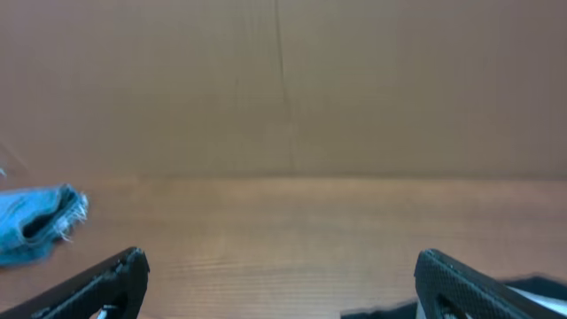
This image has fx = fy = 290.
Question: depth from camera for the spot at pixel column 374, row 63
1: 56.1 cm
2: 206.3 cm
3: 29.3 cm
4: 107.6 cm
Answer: 1

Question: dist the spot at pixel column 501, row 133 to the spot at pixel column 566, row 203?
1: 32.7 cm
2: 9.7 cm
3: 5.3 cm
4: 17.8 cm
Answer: 4

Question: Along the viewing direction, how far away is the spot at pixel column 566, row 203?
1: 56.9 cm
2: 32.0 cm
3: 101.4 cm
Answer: 1

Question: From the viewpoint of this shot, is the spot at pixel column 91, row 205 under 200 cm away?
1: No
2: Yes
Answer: 2

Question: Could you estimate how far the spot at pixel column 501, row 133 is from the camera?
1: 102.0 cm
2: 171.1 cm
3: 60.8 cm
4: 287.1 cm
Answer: 3

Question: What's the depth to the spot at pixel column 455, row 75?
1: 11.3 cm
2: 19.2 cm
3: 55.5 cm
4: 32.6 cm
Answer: 3

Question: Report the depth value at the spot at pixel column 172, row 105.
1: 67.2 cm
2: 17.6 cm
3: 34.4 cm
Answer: 1

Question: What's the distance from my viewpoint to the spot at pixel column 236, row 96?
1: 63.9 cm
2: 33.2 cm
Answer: 1

